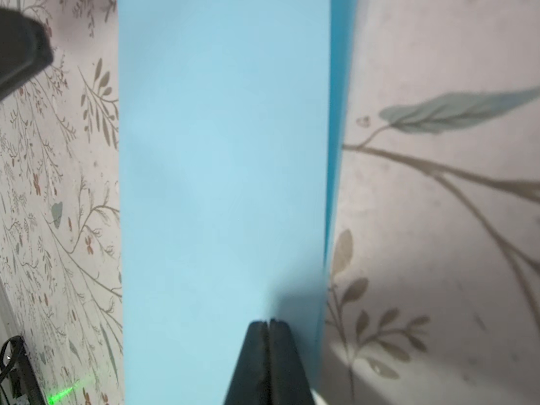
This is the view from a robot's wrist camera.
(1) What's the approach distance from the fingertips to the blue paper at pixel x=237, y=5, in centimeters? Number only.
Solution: 3.6
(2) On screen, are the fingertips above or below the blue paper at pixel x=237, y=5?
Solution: below
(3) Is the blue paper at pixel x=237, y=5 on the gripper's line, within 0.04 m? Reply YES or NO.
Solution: NO
